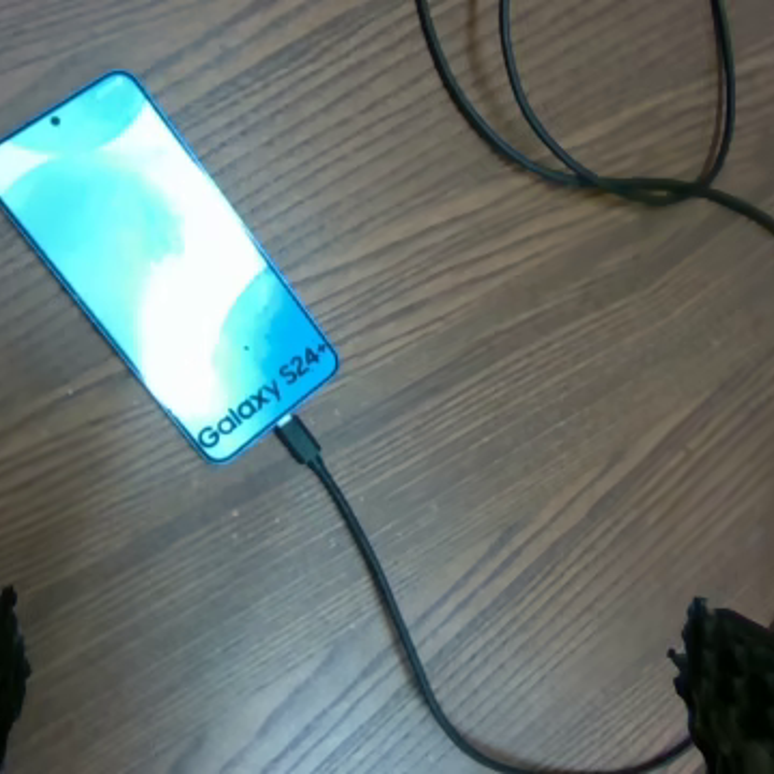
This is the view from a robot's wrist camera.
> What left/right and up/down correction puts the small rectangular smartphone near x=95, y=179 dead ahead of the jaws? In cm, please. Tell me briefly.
10.7cm left and 2.4cm up, then it's aligned.
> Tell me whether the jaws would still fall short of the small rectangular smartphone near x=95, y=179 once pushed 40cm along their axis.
No.
